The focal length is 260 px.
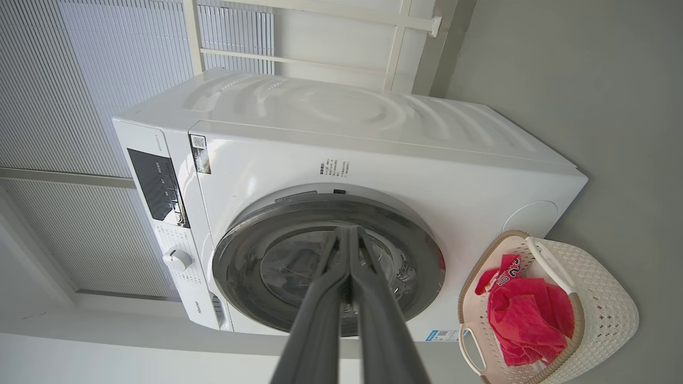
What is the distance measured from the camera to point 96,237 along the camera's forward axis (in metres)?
1.72

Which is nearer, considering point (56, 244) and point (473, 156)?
point (473, 156)

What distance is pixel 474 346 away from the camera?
0.57 metres

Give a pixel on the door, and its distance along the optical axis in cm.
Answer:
(240, 250), 50.0 cm

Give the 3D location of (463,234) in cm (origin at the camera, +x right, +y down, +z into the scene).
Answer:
(24.2, 4.5, 52.1)

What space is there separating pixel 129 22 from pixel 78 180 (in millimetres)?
968

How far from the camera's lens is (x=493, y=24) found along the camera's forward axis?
802 mm

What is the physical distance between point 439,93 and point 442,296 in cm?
87.0

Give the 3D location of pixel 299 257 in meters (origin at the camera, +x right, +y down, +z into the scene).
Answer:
(-0.093, 0.099, 0.578)

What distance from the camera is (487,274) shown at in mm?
554

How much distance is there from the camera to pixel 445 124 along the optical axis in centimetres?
58.1

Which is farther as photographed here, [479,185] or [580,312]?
[479,185]

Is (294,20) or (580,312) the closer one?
(580,312)

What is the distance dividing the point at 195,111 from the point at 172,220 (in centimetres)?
21.4

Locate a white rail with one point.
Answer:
(322, 8)

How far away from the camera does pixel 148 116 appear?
43.3 centimetres

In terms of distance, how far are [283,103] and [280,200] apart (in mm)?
249

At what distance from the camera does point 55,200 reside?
154.3 cm

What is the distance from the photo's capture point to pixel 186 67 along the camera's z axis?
118.0 cm
